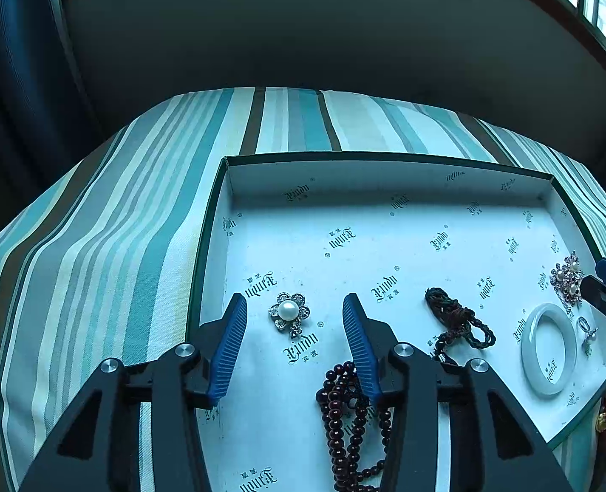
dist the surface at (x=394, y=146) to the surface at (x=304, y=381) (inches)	8.7
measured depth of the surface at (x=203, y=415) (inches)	3.6
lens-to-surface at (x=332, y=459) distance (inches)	3.5
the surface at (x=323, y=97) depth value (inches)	12.5
